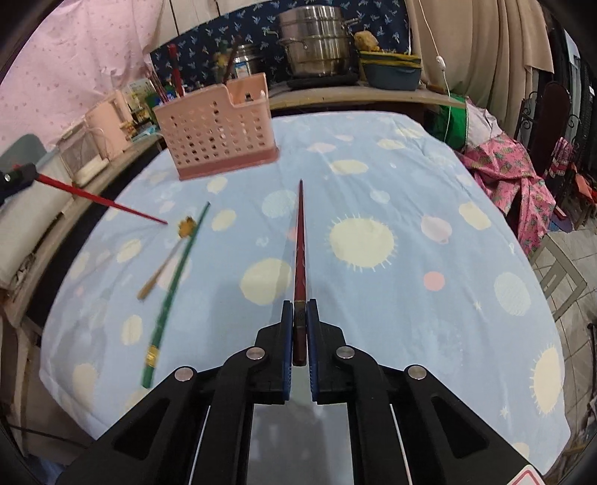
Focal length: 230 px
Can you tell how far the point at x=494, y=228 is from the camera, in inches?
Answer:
7.6 inches
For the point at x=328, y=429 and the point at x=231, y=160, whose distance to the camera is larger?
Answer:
the point at x=231, y=160
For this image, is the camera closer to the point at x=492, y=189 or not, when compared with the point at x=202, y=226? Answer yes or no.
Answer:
no
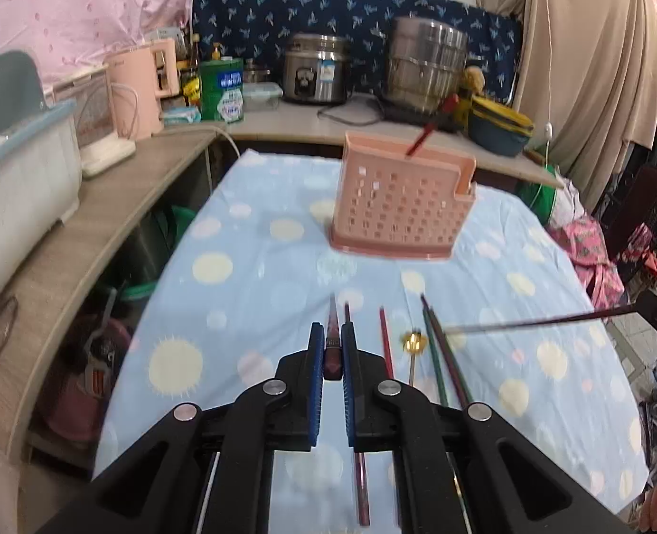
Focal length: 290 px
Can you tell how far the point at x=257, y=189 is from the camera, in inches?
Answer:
19.1 inches
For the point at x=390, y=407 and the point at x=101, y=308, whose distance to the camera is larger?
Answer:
the point at x=101, y=308
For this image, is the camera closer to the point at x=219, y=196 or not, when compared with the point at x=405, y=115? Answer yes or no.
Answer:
yes
